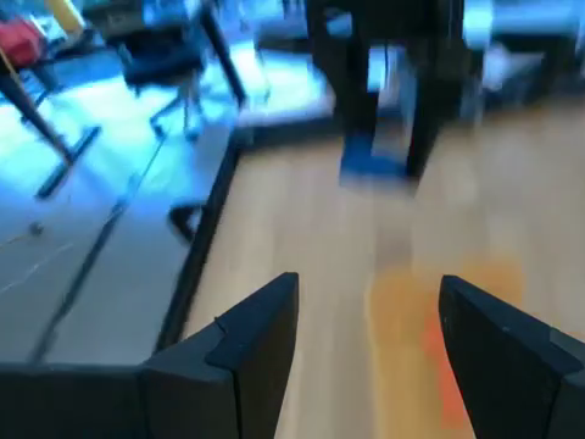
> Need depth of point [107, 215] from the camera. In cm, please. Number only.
233.1
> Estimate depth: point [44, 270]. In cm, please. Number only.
216.1
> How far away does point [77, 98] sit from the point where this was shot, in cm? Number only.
373.4
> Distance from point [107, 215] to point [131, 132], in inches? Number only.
35.1
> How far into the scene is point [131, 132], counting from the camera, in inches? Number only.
117.1
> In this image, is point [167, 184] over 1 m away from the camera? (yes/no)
Yes.
